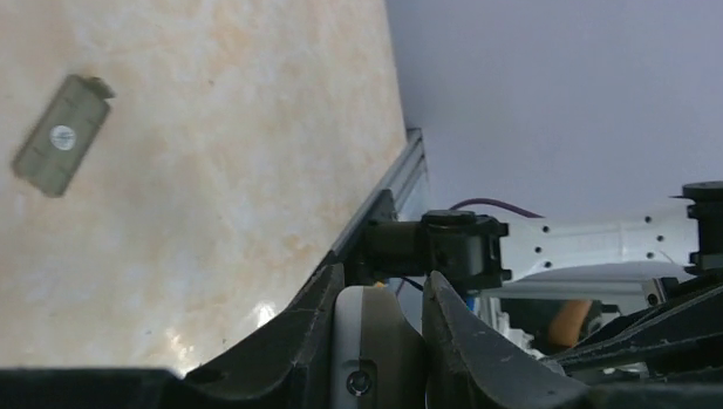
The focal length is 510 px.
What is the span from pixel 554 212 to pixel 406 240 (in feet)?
1.276

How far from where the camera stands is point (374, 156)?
63.1 cm

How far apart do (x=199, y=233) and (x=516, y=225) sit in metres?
0.309

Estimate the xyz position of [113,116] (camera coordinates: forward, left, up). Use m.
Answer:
(0.263, 0.126, 0.045)

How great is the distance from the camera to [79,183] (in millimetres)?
243

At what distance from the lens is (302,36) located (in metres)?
0.465

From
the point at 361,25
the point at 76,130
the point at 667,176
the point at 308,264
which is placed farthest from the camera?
the point at 667,176

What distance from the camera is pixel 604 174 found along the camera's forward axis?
2.511 feet

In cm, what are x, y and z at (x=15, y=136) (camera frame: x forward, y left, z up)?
(21.6, 14.4, 2.8)

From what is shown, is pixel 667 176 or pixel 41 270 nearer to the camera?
pixel 41 270

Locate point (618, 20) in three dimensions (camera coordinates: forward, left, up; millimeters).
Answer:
(670, -346, 248)

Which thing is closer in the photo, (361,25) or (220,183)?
(220,183)

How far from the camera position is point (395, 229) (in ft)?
1.811

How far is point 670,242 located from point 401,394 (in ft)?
1.585

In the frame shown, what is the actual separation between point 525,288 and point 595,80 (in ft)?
1.105

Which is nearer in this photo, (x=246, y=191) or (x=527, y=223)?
(x=246, y=191)

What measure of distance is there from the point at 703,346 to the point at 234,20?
34.0 cm

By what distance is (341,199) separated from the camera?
20.91 inches

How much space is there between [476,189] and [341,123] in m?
0.378

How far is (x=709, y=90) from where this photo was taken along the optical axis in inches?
26.38

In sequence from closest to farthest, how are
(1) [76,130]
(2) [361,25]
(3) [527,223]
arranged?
(1) [76,130]
(3) [527,223]
(2) [361,25]

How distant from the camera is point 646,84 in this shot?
693 mm

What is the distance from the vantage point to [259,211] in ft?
1.267
